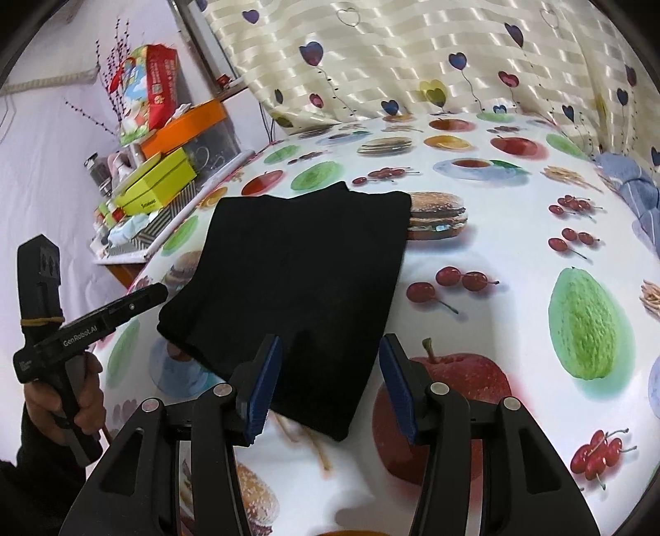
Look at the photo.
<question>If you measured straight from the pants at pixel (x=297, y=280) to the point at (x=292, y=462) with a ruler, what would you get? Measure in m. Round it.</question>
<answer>0.13</answer>
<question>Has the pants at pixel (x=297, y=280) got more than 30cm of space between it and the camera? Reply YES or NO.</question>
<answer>NO</answer>
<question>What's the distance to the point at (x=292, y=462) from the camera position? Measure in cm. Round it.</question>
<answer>12</answer>
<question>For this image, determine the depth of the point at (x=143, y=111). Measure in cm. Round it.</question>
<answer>47</answer>
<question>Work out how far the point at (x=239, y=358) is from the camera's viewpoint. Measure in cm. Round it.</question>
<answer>17</answer>
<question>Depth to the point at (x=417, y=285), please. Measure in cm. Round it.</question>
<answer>18</answer>
